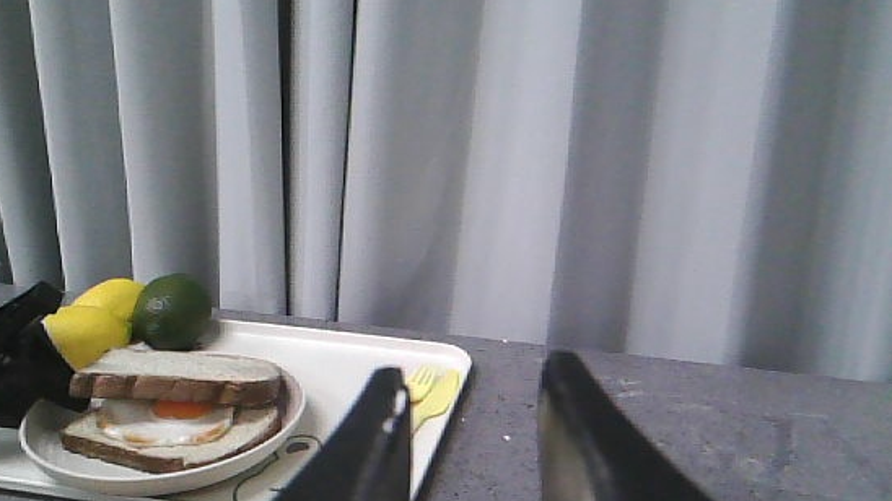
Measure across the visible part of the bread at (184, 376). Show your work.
Physical size: about 14.1 cm
Edge pixels: (79, 371), (281, 381)
Size in pixels = sqrt((281 - 79)^2 + (381 - 371)^2) = 202 px
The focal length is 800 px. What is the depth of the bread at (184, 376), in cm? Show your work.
Depth = focal length * physical size / size in pixels = 800 * 14.1 / 202 = 55.8 cm
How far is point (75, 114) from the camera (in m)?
0.840
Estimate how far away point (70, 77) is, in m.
0.827
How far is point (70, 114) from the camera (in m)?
0.838
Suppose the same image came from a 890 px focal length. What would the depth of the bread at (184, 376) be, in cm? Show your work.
Depth = focal length * physical size / size in pixels = 890 * 14.1 / 202 = 62.1 cm
